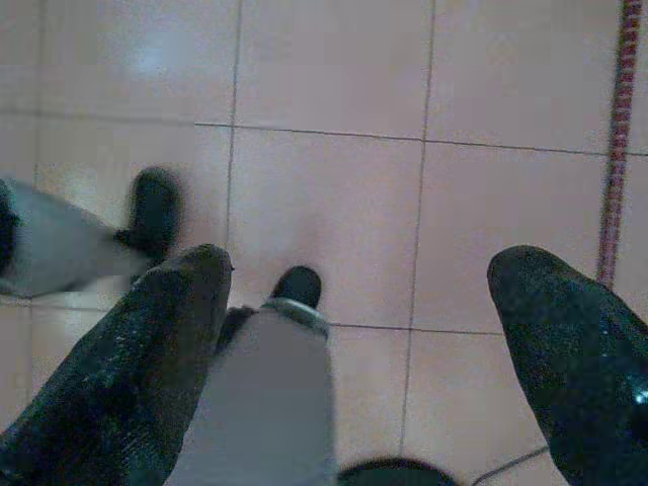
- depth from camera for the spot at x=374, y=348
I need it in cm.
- It's roughly 63.7 centimeters from the lens.
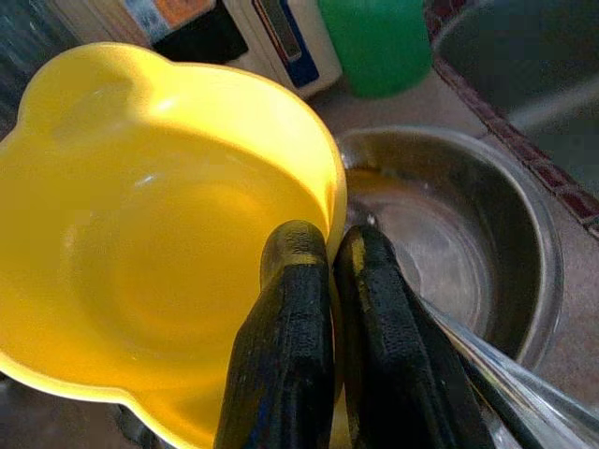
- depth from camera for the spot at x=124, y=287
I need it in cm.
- It's roughly 14.4 centimeters from the lens.
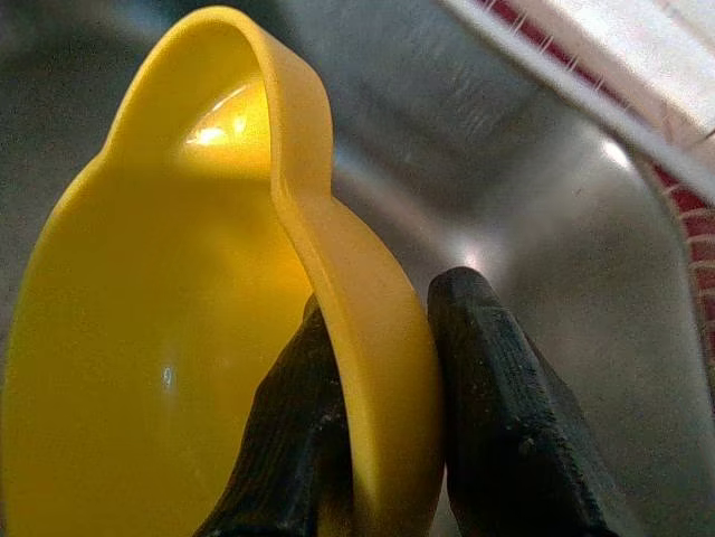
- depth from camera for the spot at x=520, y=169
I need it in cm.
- It's roughly 27.4 centimeters from the lens.
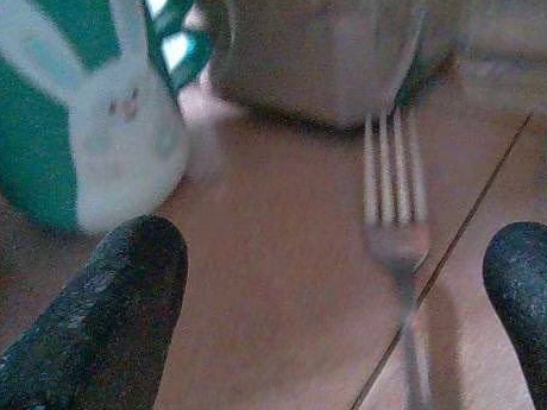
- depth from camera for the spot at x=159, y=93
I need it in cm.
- It's roughly 18.1 centimeters from the lens.
